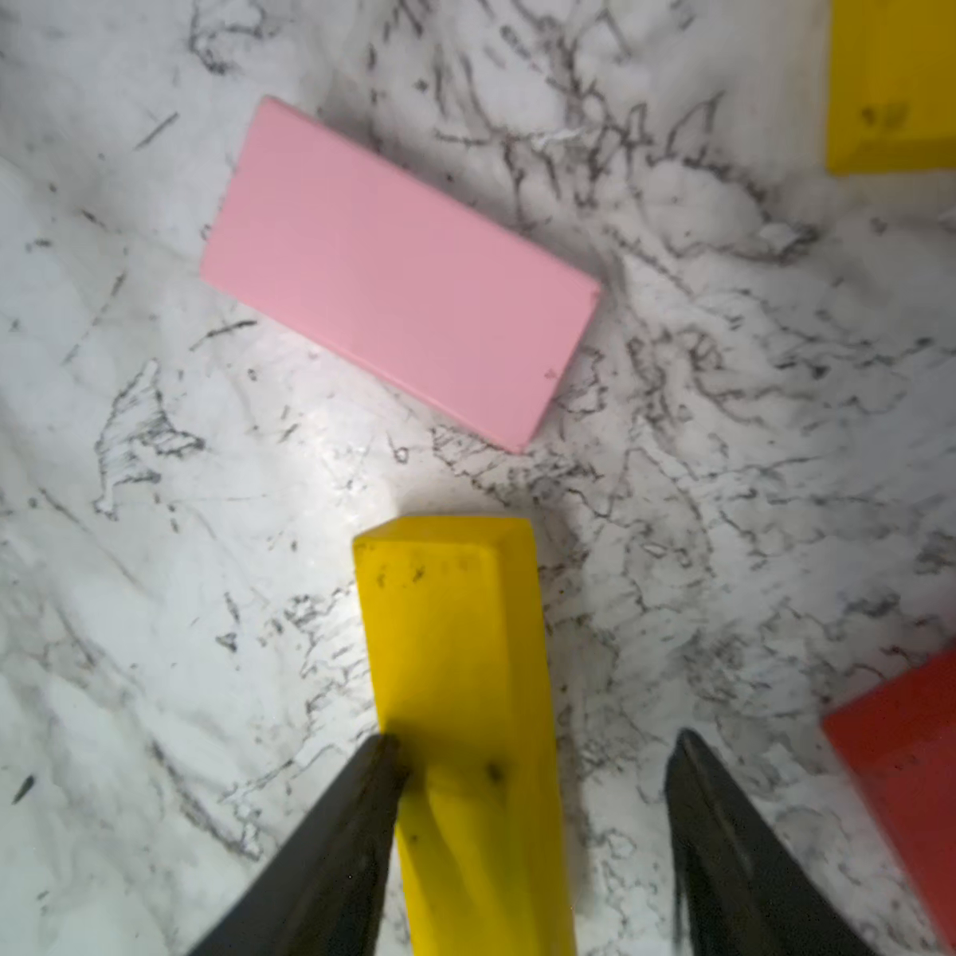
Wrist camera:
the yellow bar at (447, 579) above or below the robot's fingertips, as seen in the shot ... above
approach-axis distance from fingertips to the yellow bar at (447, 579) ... 0.009m
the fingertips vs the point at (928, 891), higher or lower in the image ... higher
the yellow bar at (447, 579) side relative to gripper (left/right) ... left
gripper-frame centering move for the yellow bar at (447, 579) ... left: 0.016m, up: 0.032m
